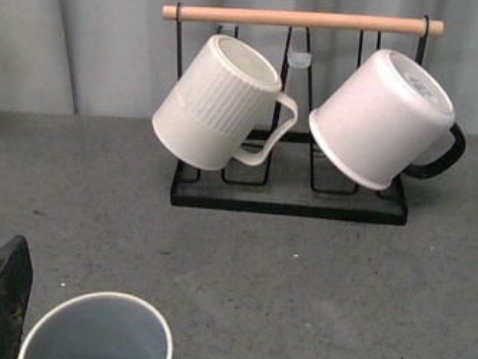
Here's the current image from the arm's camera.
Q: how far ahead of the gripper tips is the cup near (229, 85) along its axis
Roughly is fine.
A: 34 cm more.
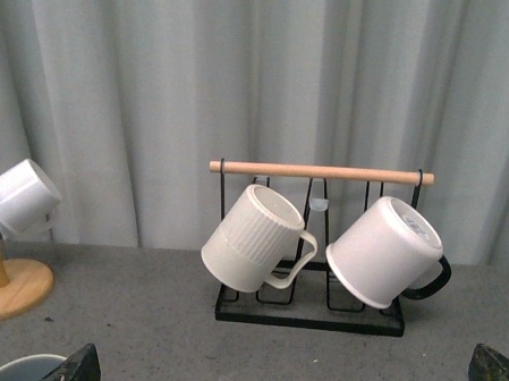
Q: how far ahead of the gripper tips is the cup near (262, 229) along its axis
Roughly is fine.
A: 34 cm more.
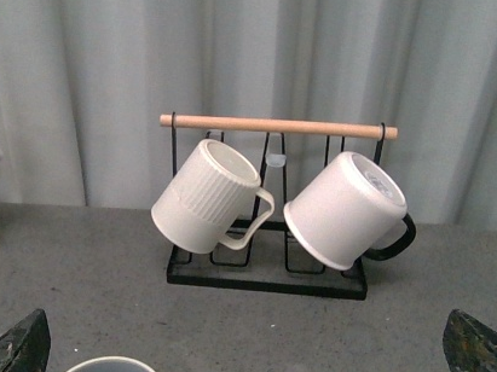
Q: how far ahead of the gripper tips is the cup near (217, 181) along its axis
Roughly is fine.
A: 34 cm more.
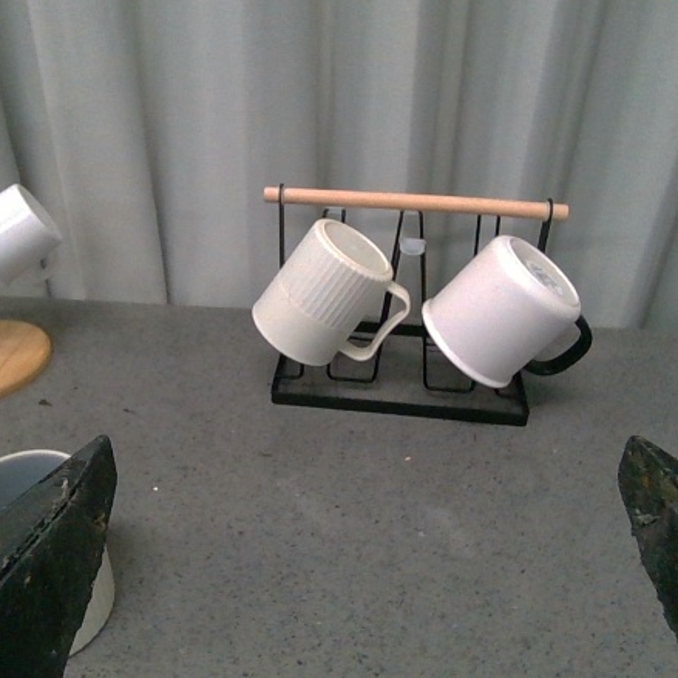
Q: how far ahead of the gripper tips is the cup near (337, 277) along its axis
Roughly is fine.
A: 34 cm more.
